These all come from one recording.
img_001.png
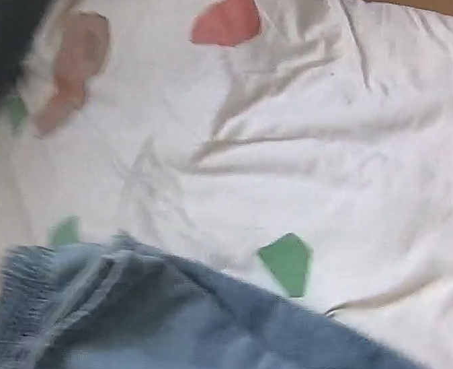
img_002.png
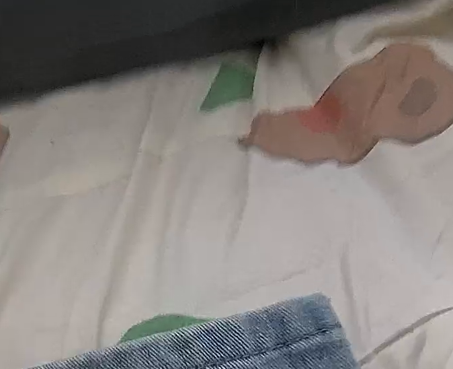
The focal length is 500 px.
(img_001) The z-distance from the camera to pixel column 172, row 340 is 33.7 centimetres.
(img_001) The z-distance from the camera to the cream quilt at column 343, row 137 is 39.5 centimetres.
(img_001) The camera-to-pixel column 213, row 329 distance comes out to 33.7 centimetres.
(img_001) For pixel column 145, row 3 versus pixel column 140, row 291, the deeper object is pixel column 145, row 3.
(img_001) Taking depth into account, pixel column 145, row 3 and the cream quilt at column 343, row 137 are 22.9 centimetres apart.
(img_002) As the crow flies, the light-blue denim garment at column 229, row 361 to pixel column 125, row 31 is 24.0 centimetres.
